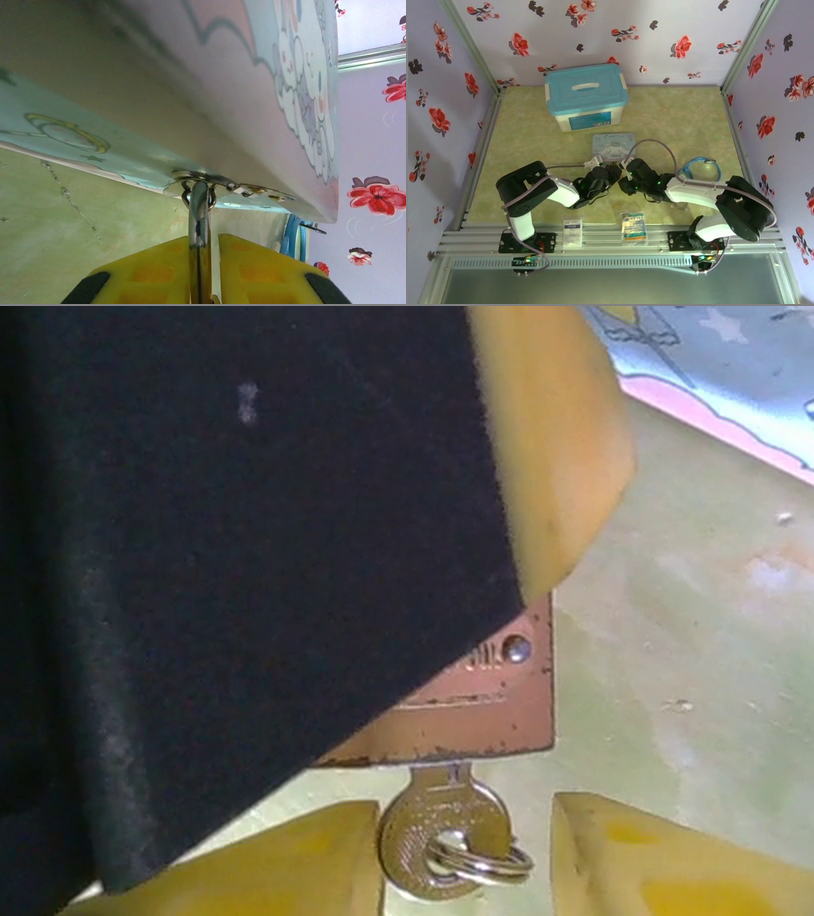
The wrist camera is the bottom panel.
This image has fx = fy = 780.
distance from camera to the padlock near x=478, y=689, in inches?
About 3.3 inches.
How far vertically does the key near x=441, y=833 sit from the gripper's forward line, in the gripper's own frame, in inches?
0.1 inches up.
What's the z-distance of the key near x=441, y=833 from the camera, in inches?
About 3.5 inches.
